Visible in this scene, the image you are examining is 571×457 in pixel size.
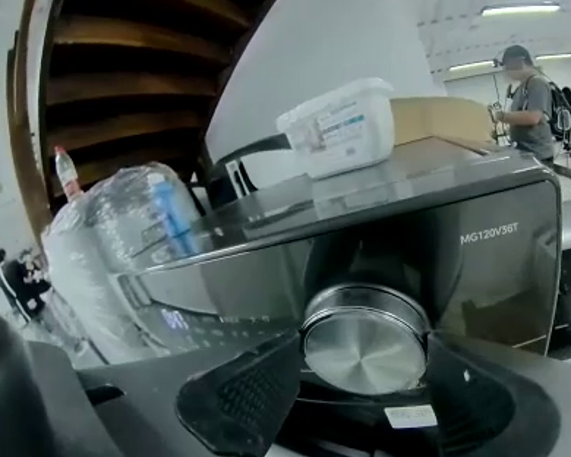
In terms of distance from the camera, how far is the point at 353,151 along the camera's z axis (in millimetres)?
245

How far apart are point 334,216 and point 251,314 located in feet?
0.240

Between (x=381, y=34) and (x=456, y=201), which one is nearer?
(x=456, y=201)

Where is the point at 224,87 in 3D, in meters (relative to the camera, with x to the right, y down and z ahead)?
(-0.511, -1.041, 1.558)

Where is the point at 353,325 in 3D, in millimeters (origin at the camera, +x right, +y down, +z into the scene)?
(25, 40, 81)

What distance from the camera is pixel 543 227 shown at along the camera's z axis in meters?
0.048

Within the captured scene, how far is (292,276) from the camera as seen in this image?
0.359 ft

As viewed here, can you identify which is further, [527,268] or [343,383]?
[343,383]

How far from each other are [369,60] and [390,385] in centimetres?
163.1

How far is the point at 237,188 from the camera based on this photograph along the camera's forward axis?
123.6 cm

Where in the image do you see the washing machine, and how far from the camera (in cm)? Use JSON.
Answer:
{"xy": [485, 238], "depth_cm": 6.2}

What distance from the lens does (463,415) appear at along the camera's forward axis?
47mm

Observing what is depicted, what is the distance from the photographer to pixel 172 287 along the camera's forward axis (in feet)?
0.523

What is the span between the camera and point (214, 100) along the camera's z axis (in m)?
1.619

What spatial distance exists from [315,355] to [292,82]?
166.3 cm

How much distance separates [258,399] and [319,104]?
276 millimetres

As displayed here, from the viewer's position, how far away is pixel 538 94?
0.609 meters

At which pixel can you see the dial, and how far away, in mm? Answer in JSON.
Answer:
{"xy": [363, 337], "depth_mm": 81}
